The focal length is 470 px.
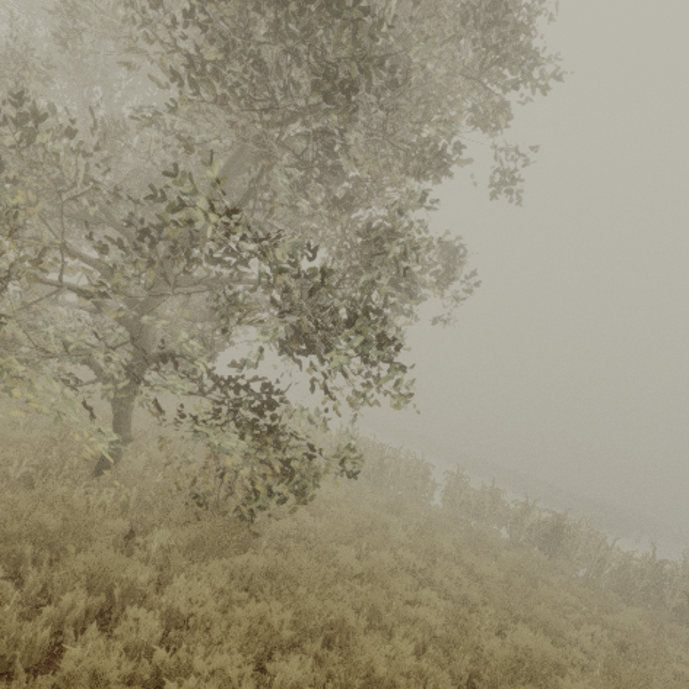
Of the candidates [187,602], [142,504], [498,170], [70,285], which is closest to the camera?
[187,602]

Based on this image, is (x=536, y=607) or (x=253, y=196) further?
(x=536, y=607)

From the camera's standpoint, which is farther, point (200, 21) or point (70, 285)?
point (70, 285)

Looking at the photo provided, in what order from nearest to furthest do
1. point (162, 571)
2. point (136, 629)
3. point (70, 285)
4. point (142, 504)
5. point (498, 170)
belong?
point (136, 629)
point (162, 571)
point (70, 285)
point (142, 504)
point (498, 170)

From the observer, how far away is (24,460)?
7.03 m

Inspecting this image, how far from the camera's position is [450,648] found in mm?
5922

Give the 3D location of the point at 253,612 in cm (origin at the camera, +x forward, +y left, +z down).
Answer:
(499, 96, 292)

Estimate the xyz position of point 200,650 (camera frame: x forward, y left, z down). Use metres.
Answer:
(4.35, 1.33, 2.89)

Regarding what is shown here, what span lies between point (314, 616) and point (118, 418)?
188 inches

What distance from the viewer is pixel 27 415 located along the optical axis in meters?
9.70

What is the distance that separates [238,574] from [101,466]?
3.38 metres

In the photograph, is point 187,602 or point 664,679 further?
point 664,679

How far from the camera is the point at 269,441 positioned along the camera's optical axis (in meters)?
7.08

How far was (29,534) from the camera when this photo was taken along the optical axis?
574 centimetres

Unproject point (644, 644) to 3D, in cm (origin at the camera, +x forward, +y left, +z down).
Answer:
(845, -605, 605)

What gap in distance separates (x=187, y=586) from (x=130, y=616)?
77 cm

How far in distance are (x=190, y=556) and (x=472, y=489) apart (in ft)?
42.4

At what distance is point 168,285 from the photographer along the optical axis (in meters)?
6.33

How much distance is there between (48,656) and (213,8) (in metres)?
6.17

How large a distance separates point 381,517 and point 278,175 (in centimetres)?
855
